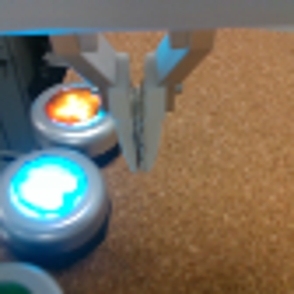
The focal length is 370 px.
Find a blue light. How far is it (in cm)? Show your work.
Location: (47, 187)
Endpoints: (22, 211), (72, 162)
Span in pixels = sqrt((72 - 22)**2 + (211 - 162)**2) = 70 px
True span ~ 4.1 cm
Depth = focal length * true span / span in pixels = 370 * 4.1 / 70 = 21.7 cm
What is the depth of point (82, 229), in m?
0.213
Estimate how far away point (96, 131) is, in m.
0.261
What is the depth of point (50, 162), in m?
0.230
